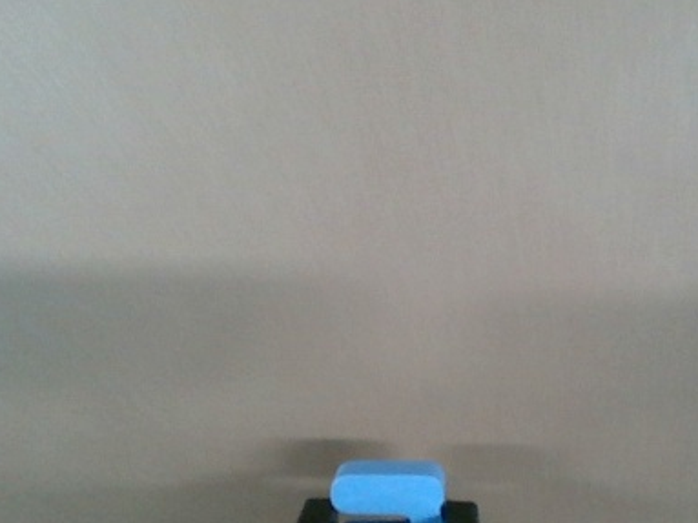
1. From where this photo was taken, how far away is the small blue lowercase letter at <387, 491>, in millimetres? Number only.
143
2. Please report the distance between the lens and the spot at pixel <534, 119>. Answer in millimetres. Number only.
177
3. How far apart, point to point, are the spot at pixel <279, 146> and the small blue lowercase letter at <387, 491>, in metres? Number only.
0.091
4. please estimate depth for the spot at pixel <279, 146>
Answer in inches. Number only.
7.3
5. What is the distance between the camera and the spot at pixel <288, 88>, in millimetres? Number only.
183
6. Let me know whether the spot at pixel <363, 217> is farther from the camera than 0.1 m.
yes
